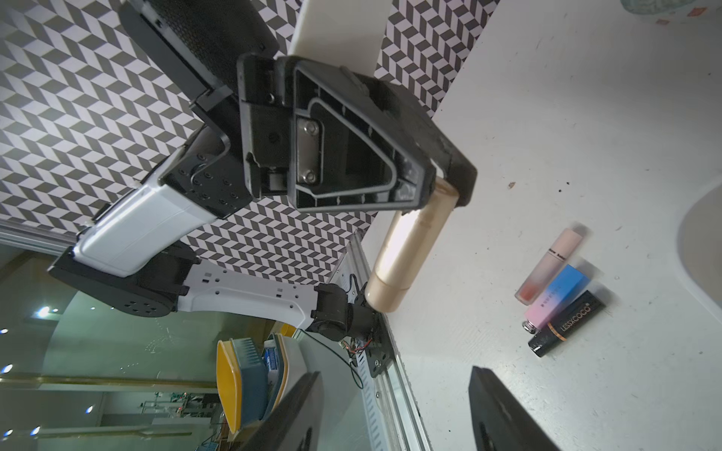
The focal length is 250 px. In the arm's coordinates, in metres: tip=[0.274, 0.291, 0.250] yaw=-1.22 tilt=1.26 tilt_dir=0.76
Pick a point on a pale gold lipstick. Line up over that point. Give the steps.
Pale gold lipstick: pixel (406, 250)
Going straight down, the gripper lands at: (603, 404)
Error right in the picture ≈ 0.013 m, after correcting for the viewing angle (in raw pixels, the point is left of the landing spot)
Error up in the picture ≈ 0.046 m
Picture right, in the arm's axes = (cos(yaw), sin(yaw)) = (cos(-1.22), sin(-1.22)) = (0.344, -0.939)
Picture up, in the arm's axes = (-sin(yaw), cos(yaw)) = (0.939, 0.344)
Move = error right × picture right + error up × picture up = 0.013 × (0.344, -0.939) + 0.046 × (0.939, 0.344) = (0.048, 0.004) m
Goal = tip + move = (0.274, 0.291) + (0.048, 0.004) = (0.322, 0.295) m
Length of the move = √(0.048² + 0.004²) = 0.048 m
Already lined up (within 0.02 m)? 0.048 ≥ 0.02, so no
